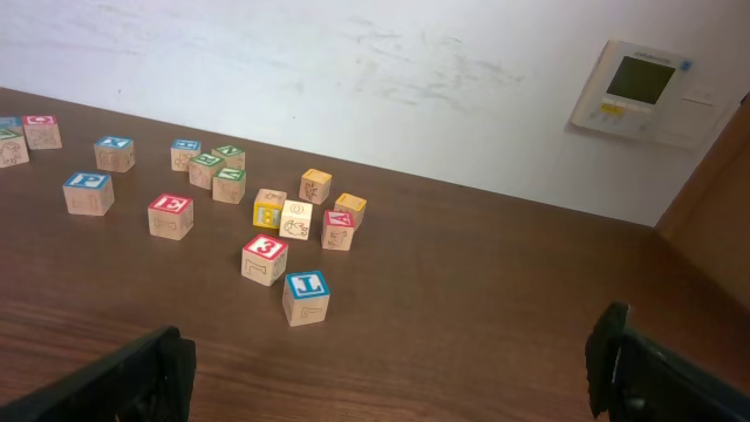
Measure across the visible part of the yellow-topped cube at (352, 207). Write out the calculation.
Real size: about 3.5 cm
Edges: (340, 196), (362, 216)
Size in the image = sqrt((362 - 340)^2 + (216 - 196)^2) = 30 px
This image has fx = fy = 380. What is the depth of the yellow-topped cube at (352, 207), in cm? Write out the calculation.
Distance = focal length * real size / size in the image = 380 * 3.5 / 30 = 44.3 cm
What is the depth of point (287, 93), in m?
0.572
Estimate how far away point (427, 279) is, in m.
0.403
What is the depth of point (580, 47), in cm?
52.9
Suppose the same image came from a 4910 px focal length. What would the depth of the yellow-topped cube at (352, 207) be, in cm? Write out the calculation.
Distance = focal length * real size / size in the image = 4910 * 3.5 / 30 = 572.8 cm
